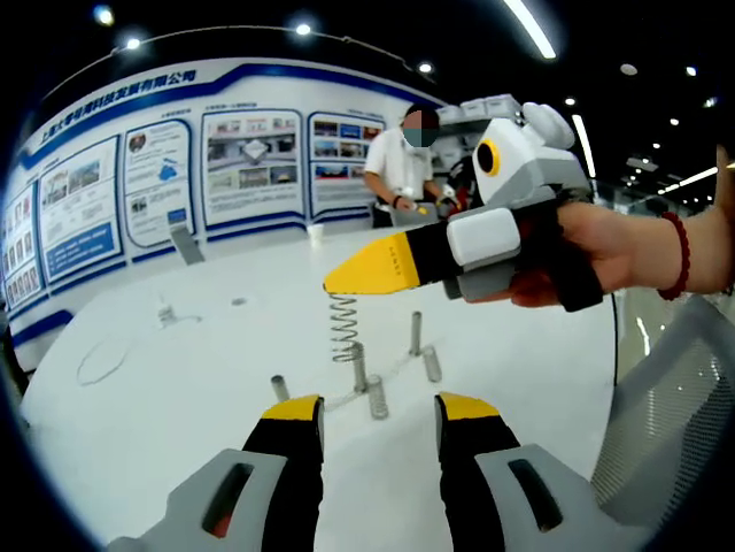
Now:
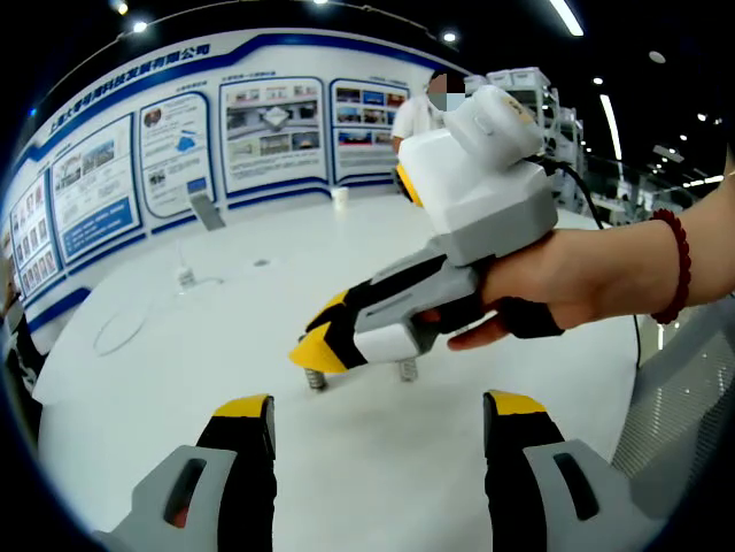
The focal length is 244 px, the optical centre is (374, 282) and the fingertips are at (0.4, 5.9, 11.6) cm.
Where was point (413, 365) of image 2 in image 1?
[384, 403]
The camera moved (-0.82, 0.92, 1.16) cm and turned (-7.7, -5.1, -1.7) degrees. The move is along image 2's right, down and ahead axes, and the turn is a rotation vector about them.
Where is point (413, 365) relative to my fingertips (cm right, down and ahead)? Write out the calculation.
Match in image 1: (384, 403)
Lens distortion: small
Corrected for the turn = (384, 403) rotated by (7.7, 5.1, 1.7) degrees = (402, 366)
Shift in x = 402 - 413 = -11 px
Pixels from centre = 402 - 374 = 28 px
Depth = (focal length × move right - pixels from centre × move ahead) / shift = (244 × (-0.82) - 28 × 1.16) / (-11) = (-200.08 - 32.48) / (-11) = -232.56 / (-11) = 21.1 cm
Right of the camera ≈ 3.6 cm
Down from the camera ≈ 7.6 cm
Offset = (right, down, depth) - fingertips = (3.6, 7.6, 21.1) - (0.4, 5.9, 11.6) = (3.2, 1.7, 9.5) cm
Would closing now pinch that exact spot? no
